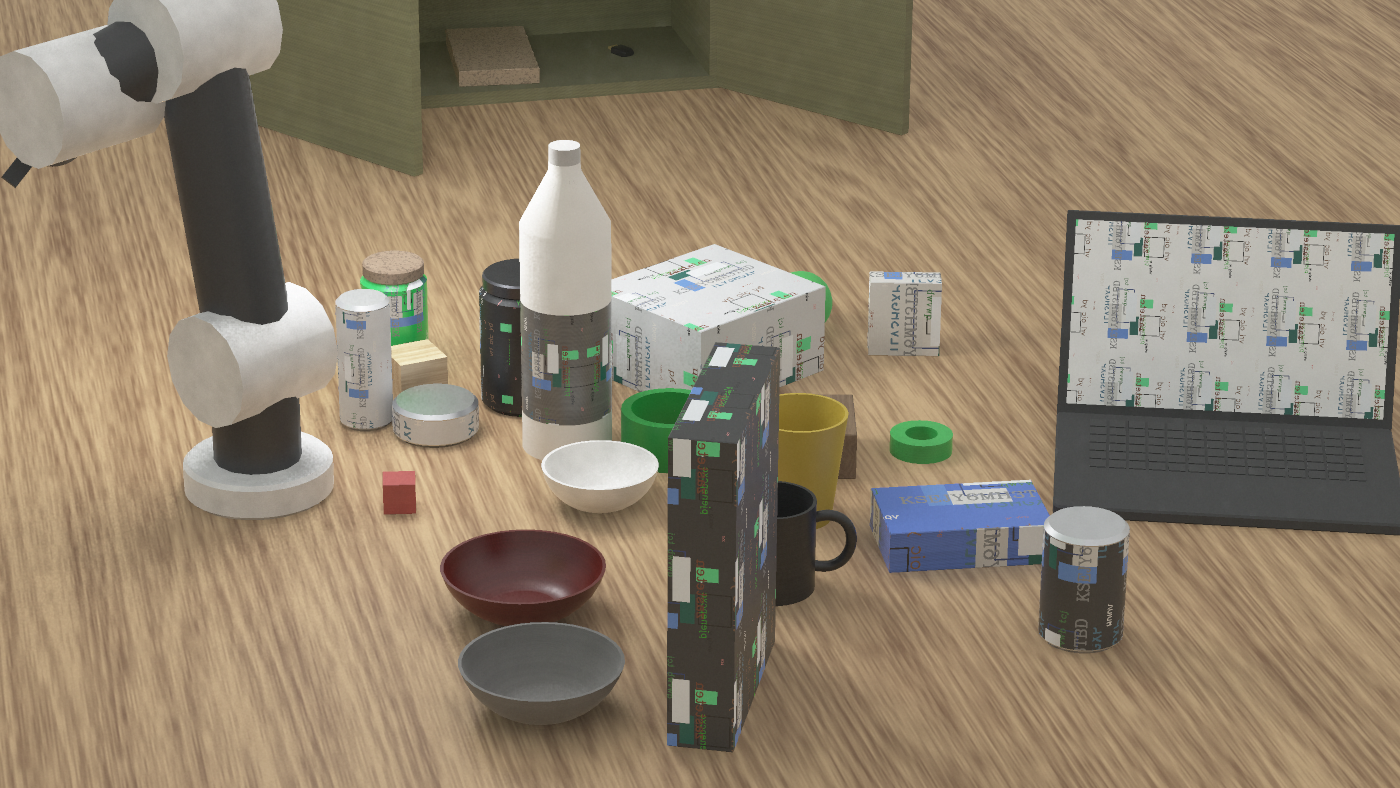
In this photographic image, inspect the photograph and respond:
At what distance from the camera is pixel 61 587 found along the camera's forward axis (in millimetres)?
3051

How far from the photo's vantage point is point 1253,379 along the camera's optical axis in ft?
11.05

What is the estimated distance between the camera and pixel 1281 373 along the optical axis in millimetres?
3363

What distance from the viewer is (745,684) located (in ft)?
9.26

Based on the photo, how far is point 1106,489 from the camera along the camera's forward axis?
3.23 metres

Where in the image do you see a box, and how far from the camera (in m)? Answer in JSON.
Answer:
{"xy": [904, 313], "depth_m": 3.527}

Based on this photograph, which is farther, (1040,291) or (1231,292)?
(1040,291)

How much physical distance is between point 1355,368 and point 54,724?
1.33m

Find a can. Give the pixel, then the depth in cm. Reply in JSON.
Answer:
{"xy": [364, 359], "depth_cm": 332.9}

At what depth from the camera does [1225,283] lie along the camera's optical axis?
3362 millimetres

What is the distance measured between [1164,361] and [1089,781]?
728 mm

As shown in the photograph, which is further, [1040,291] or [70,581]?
[1040,291]

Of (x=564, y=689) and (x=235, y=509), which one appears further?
(x=235, y=509)

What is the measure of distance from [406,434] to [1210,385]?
79.6 cm

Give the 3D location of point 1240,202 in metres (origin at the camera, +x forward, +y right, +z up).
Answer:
(3.971, 0.631, 0.224)

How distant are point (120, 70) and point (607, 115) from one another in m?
1.26

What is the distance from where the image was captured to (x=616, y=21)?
449.8cm

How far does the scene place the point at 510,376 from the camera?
3.38m

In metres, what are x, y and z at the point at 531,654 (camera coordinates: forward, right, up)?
(2.899, -0.144, -0.222)
